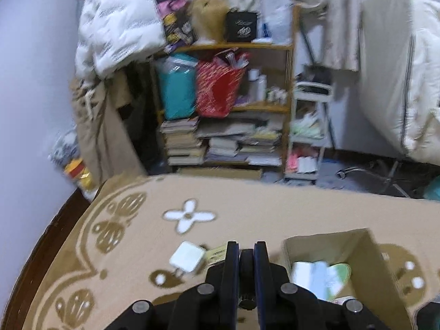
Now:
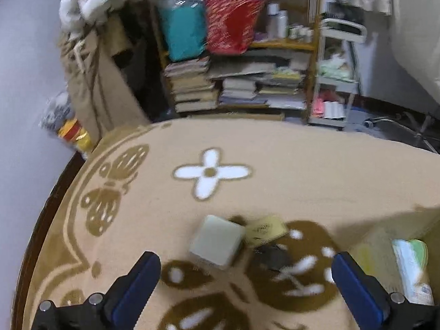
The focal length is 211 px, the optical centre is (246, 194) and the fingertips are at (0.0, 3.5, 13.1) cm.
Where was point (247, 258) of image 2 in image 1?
[206, 271]
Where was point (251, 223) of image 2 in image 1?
[212, 249]
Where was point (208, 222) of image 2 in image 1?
[184, 246]
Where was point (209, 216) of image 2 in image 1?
[184, 242]
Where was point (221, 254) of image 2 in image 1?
[190, 264]
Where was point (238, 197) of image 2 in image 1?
[205, 233]
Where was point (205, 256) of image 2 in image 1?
[179, 265]
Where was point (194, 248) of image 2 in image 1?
[172, 260]
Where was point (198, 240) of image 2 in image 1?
[175, 255]
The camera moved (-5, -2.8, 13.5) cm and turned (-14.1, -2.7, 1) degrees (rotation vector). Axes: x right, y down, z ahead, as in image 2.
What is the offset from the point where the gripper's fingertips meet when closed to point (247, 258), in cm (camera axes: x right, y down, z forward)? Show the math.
Match in image 1: (206, 271)
Lens distortion: too large to triangulate
Estimated depth ≈ 23.9 cm
Right of the camera ≈ 0.2 cm
Down from the camera ≈ 7.5 cm
Offset = (right, down, depth) − fingertips = (0.2, 7.5, 23.9) − (0.0, 3.5, 13.1) = (0.2, 4.0, 10.8) cm
Would closing now pinch that exact spot? no
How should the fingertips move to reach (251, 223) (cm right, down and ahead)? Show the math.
Match in image 1: (212, 249)
Lens distortion: too large to triangulate
Estimated depth ≈ 25.8 cm
Right of the camera ≈ 0.7 cm
Down from the camera ≈ 3.7 cm
Offset = (right, down, depth) − fingertips = (0.7, 3.7, 25.8) − (0.0, 3.5, 13.1) = (0.7, 0.2, 12.7) cm
Would closing now pinch that exact spot? no
